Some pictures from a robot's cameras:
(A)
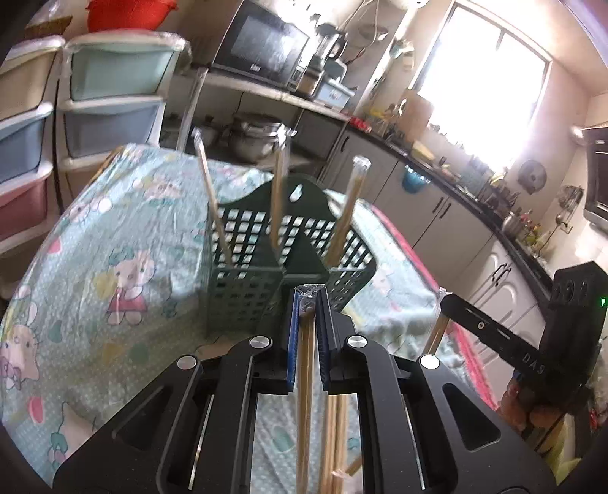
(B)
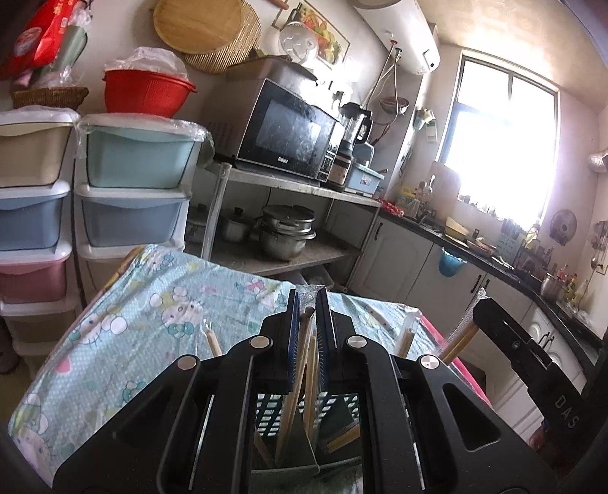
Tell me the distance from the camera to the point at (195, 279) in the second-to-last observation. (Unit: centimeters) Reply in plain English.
27.1 cm from the camera.
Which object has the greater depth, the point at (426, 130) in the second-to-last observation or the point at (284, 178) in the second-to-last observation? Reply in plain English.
The more distant is the point at (426, 130) in the second-to-last observation.
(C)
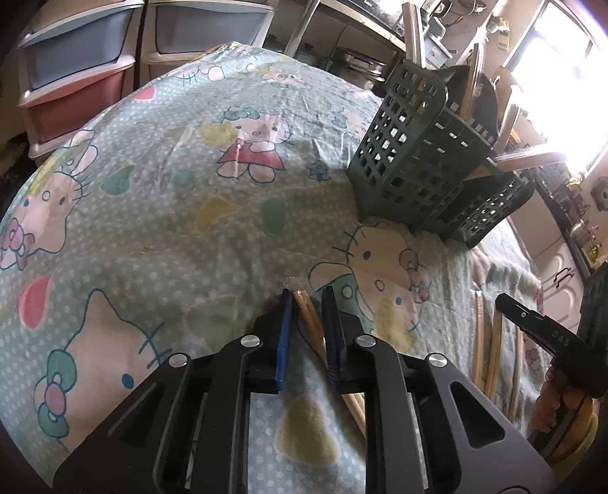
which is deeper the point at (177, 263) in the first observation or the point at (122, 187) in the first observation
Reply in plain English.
Looks like the point at (122, 187) in the first observation.
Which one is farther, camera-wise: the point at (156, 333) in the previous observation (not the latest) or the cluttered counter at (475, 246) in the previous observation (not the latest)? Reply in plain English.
The cluttered counter at (475, 246) in the previous observation (not the latest) is the farther one.
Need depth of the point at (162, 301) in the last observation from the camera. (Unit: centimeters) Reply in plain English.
It's about 8.6 cm away.
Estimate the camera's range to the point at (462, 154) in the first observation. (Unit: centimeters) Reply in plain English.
Roughly 155.2 cm from the viewpoint.
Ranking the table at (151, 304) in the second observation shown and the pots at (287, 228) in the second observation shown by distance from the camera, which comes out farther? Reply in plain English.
The pots are further away.
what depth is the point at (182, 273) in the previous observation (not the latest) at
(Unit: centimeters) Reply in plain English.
Around 44.8 cm.
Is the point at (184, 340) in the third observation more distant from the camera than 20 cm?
no
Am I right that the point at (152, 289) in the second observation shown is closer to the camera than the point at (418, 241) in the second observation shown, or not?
yes
